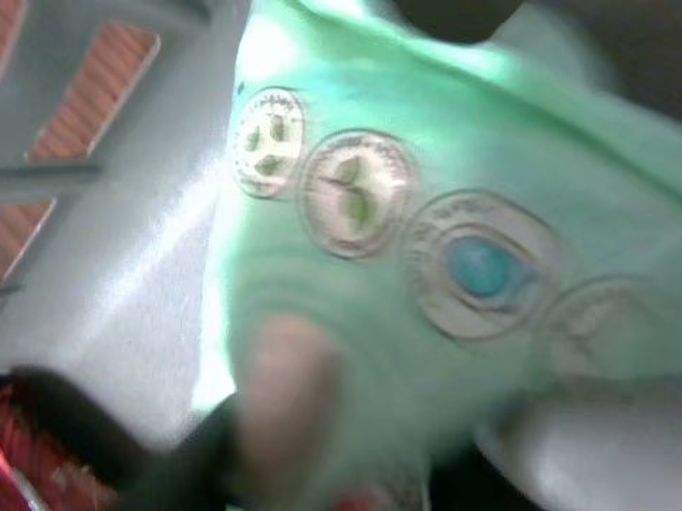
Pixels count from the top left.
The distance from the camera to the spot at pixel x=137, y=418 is 12.1 centimeters.
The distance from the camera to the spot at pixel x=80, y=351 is 11.8 centimeters.
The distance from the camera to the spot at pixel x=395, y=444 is 7.5 centimeters.
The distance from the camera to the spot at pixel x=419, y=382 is 7.4 centimeters.
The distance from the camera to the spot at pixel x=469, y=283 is 7.2 centimeters.
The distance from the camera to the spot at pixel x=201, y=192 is 10.0 centimeters.
